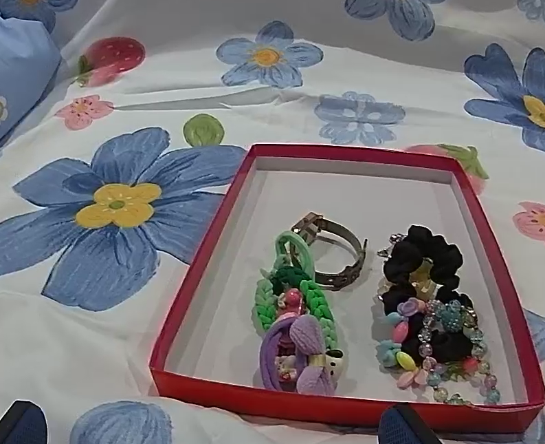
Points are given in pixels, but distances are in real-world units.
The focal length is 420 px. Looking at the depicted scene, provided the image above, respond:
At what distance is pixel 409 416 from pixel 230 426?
0.291 feet

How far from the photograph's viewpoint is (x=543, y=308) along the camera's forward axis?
0.261 meters

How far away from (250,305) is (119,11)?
530 mm

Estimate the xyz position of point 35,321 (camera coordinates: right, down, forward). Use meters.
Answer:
(-0.154, 0.061, 0.240)

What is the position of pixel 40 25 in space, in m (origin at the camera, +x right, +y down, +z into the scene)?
(-0.357, -0.337, 0.566)

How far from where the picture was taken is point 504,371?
8.30 inches

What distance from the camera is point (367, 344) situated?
0.796 feet

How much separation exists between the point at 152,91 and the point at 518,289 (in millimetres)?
499

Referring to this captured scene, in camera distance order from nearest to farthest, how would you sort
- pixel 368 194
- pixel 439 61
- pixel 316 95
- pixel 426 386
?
pixel 426 386 → pixel 368 194 → pixel 316 95 → pixel 439 61

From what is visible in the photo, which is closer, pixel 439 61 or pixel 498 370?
pixel 498 370

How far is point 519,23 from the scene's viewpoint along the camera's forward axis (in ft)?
1.794

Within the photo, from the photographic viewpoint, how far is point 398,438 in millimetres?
97

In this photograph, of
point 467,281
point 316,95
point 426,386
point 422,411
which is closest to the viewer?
point 422,411

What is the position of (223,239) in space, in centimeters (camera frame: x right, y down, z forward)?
(-3.7, 1.4, 32.3)

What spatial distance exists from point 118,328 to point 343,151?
27.7cm

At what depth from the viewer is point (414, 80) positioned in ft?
1.854

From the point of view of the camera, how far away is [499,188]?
1.298 feet

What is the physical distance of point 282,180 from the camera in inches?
16.36

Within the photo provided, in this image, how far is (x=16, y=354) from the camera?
0.219 m

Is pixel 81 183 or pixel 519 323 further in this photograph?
pixel 81 183

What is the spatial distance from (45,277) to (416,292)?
273 mm

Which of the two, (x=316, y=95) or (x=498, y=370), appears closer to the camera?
(x=498, y=370)

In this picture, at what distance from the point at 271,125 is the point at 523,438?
425 millimetres
